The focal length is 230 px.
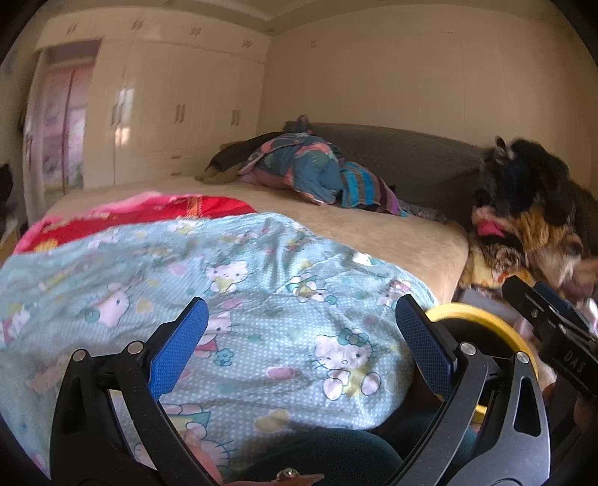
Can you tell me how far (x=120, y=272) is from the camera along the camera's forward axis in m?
0.339

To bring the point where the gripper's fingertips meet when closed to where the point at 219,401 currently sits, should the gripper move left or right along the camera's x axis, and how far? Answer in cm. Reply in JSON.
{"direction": "left", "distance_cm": 7.8}

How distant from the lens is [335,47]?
76.29 inches

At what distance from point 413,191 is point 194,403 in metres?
1.749

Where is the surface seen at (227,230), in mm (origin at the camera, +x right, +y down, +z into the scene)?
(-205, -20, 634)

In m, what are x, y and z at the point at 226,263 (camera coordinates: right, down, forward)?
(-0.148, 0.053, 0.455)

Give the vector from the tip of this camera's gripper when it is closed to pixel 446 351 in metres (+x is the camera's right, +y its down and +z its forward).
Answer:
(0.051, 0.004, -0.070)

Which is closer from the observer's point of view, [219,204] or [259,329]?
[259,329]

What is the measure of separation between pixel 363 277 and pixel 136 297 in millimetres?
429

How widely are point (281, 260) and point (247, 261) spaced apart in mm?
74

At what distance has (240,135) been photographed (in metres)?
2.907

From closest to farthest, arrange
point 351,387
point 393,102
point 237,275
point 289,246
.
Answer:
point 351,387 → point 237,275 → point 289,246 → point 393,102

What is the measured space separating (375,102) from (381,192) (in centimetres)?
122.1

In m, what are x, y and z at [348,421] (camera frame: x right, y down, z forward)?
(0.052, 0.194, 0.181)

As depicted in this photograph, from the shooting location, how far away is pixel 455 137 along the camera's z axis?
4.632 ft

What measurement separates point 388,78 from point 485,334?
7.298 ft

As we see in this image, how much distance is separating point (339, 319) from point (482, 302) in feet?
3.059

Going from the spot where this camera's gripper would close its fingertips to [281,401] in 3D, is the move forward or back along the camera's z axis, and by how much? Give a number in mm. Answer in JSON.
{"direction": "forward", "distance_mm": 65}

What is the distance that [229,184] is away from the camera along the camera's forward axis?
61.16 inches

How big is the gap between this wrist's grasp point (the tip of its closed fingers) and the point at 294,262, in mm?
363

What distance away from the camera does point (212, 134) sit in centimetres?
262.0

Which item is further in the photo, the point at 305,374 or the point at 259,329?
the point at 259,329

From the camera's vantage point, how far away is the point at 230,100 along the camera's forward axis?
259.1 centimetres

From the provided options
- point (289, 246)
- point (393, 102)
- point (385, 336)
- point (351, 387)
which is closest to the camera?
point (351, 387)

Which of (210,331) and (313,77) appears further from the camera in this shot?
(313,77)

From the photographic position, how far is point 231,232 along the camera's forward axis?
631mm

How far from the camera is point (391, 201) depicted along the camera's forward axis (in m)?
1.233
